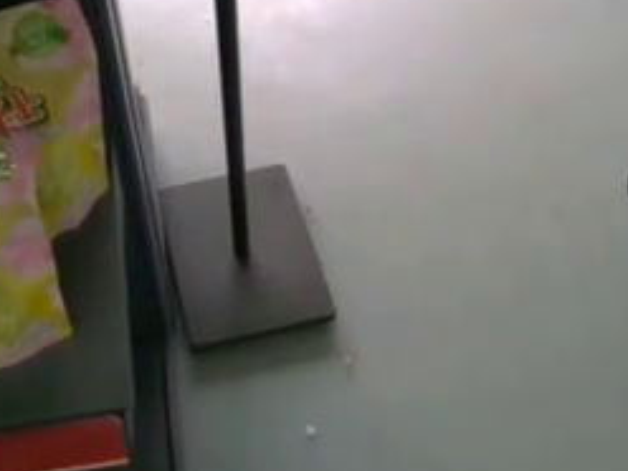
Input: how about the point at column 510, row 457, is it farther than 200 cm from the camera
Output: no
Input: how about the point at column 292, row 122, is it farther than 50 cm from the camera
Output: yes
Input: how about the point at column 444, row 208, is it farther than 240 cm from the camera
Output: no
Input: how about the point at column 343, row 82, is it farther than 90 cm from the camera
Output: yes
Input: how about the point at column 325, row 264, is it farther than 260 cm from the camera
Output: no
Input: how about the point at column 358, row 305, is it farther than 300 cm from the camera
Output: no
